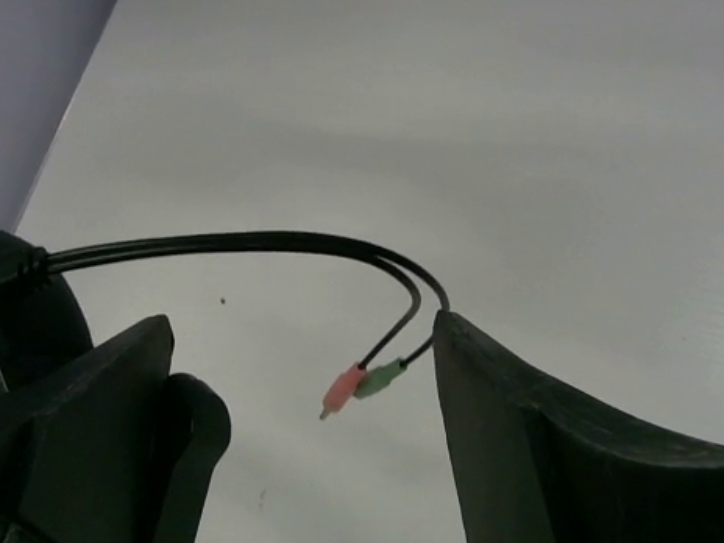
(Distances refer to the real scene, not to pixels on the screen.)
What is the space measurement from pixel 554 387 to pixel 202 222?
420 millimetres

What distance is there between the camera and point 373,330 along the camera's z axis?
379 millimetres

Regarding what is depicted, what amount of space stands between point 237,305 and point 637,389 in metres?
0.26

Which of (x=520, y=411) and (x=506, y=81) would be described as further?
(x=506, y=81)

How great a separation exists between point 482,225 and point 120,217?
33.8 cm

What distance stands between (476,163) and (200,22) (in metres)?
0.34

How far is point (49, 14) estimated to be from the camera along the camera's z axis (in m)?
0.68

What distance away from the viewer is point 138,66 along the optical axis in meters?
0.60

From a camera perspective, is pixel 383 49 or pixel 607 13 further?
pixel 383 49

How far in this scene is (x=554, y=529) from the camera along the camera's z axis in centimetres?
7.6

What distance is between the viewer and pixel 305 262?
0.42 metres

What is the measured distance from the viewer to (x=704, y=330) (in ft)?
0.96

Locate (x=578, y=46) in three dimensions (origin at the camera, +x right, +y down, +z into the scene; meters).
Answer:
(0.127, -0.133, 0.364)

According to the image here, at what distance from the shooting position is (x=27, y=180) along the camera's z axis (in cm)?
70.4

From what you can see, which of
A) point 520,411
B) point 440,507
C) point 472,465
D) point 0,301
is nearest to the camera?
point 520,411

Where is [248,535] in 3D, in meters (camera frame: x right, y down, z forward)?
(-0.070, 0.164, 0.383)

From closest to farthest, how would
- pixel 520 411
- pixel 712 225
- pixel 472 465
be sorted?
pixel 520 411 < pixel 472 465 < pixel 712 225

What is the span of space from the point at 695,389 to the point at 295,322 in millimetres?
231

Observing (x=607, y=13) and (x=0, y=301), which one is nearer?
(x=0, y=301)

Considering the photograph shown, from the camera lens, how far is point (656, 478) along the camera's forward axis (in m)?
0.05

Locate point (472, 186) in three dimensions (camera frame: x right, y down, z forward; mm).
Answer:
(65, -51, 373)

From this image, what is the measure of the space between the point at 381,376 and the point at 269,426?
0.289 ft

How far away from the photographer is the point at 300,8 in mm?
498
